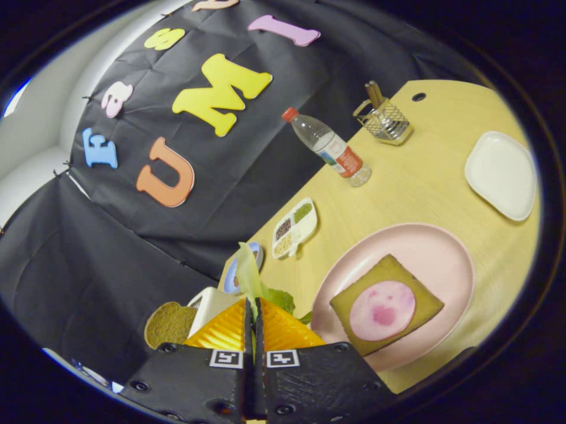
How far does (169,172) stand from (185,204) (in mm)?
188

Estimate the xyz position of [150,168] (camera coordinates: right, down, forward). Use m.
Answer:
(-0.612, -0.244, 0.710)

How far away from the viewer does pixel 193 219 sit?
828mm

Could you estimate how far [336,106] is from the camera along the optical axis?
2.014ft

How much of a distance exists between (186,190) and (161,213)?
0.207 metres

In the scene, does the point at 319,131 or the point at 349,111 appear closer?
the point at 319,131

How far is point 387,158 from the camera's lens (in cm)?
39.1

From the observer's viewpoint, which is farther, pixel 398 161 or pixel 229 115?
pixel 229 115

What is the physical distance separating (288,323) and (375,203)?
322 mm

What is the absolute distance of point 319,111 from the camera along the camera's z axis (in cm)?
62.5

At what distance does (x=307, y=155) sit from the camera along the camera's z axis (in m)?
0.715

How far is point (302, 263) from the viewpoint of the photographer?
39.8cm

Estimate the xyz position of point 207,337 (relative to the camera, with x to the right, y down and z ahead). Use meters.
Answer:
(-0.039, 0.080, 0.076)

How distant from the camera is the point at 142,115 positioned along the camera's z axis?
580 millimetres

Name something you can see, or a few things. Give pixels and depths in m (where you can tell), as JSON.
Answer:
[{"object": "wire utensil holder", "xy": [385, 121]}, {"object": "red cap", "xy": [290, 115], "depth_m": 0.329}, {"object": "empty white plate", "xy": [502, 174]}, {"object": "white toaster", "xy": [211, 302]}, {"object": "round pale pink plate", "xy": [438, 252]}, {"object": "yellowish wooden table", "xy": [409, 189], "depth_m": 0.287}]

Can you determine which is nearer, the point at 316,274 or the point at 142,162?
the point at 316,274

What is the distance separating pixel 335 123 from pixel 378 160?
335mm

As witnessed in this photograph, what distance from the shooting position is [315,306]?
0.776ft
